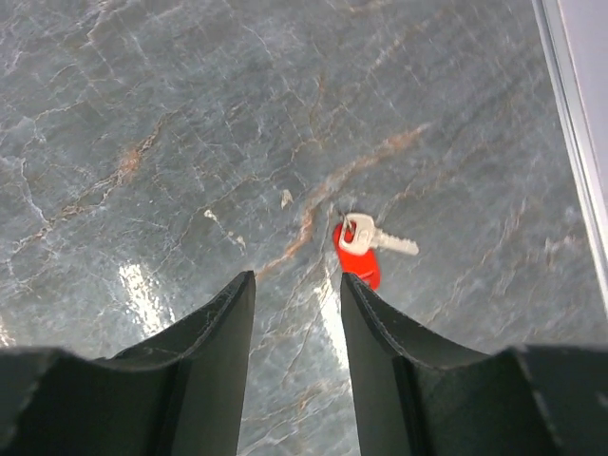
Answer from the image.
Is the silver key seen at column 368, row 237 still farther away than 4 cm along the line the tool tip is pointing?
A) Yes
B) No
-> A
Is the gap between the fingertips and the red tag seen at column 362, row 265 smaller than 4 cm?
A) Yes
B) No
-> B
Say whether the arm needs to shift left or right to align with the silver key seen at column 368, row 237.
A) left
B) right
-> B
